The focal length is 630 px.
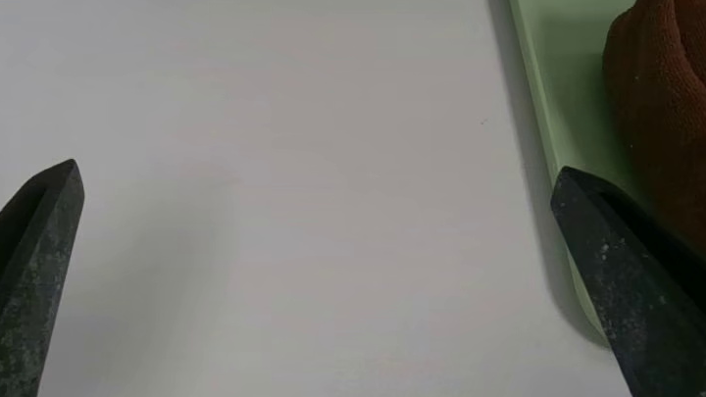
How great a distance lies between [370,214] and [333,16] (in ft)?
0.345

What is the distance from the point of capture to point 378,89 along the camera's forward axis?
31.1 centimetres

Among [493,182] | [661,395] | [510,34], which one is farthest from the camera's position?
[510,34]

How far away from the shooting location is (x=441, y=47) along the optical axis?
32.5cm

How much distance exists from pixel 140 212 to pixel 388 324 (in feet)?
0.388

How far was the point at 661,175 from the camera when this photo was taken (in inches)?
11.21

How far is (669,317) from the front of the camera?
3.72 inches

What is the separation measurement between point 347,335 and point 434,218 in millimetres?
67

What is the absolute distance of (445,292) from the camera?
28.3 cm

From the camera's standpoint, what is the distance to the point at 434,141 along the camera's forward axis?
30.7 cm

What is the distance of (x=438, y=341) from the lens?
0.275 m

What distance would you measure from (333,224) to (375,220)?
19 millimetres

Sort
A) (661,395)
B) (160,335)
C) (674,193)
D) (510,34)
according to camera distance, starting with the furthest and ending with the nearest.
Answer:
(510,34) → (674,193) → (160,335) → (661,395)

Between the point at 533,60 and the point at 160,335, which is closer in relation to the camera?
the point at 160,335

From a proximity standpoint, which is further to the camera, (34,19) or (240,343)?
(34,19)

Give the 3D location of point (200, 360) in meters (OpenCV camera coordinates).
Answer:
(-0.063, 0.067, 0.254)

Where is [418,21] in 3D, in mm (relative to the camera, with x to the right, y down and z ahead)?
(32, -90, 328)

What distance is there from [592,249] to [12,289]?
0.096 m

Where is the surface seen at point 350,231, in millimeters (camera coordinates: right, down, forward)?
(-2, 15, 284)

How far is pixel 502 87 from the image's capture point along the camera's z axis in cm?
32.3

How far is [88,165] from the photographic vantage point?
10.73 inches

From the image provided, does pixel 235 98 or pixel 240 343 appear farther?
pixel 235 98

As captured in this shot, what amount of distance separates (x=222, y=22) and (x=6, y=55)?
105mm
